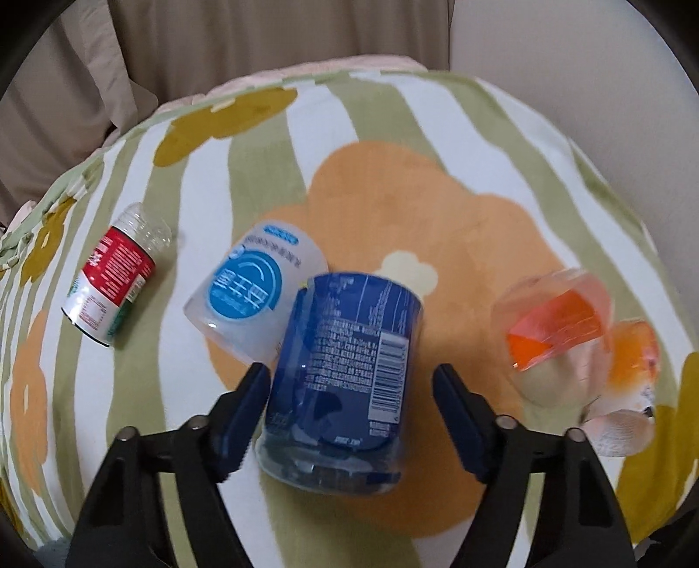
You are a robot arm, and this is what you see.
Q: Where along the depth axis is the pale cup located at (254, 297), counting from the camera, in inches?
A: 5.0 in
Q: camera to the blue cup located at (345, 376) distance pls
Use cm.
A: 9.6 cm
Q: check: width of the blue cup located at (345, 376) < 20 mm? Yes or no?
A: no
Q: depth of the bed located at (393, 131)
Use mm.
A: 230 mm
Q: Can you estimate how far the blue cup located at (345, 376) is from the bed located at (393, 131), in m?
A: 0.241 m
